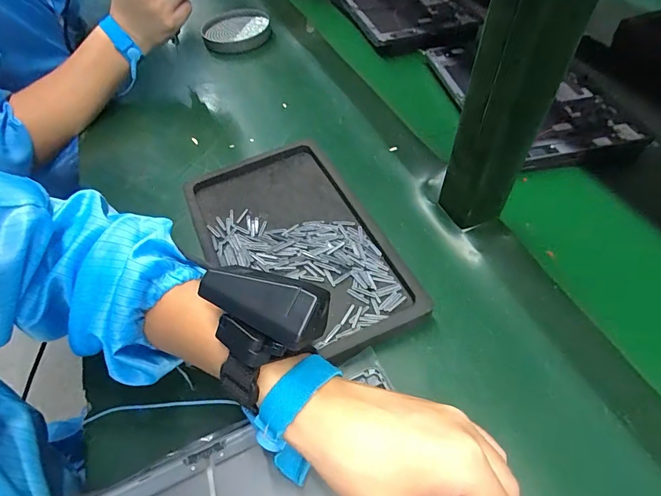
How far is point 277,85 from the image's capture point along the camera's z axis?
0.59 meters

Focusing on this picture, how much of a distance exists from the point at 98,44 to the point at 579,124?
60.8 centimetres

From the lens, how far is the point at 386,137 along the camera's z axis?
47.3cm

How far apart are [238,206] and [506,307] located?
26.6 centimetres

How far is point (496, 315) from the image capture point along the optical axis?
0.33 meters

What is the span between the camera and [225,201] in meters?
0.41

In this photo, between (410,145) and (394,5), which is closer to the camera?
(410,145)

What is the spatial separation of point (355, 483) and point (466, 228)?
25.5 centimetres

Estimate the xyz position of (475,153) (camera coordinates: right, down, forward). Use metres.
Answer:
(0.116, -0.076, 0.327)

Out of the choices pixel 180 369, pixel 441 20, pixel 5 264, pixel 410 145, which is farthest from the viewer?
pixel 441 20

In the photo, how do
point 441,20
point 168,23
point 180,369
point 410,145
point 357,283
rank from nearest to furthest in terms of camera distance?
point 180,369, point 357,283, point 410,145, point 168,23, point 441,20

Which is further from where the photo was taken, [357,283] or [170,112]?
[170,112]

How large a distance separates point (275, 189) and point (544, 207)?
0.27m

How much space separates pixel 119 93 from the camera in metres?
0.55

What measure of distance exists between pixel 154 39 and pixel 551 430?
0.61m

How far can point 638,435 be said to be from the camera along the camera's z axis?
0.897 feet

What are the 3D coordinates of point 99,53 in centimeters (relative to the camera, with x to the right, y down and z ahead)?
(-31.4, -26.3, 52.1)

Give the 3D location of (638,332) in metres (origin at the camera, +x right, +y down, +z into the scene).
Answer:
(0.246, 0.067, 0.333)

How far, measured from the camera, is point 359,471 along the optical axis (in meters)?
0.19

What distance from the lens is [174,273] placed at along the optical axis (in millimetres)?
255

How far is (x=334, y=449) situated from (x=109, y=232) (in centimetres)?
19.2

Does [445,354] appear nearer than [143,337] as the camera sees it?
No

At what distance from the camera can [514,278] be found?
0.35m
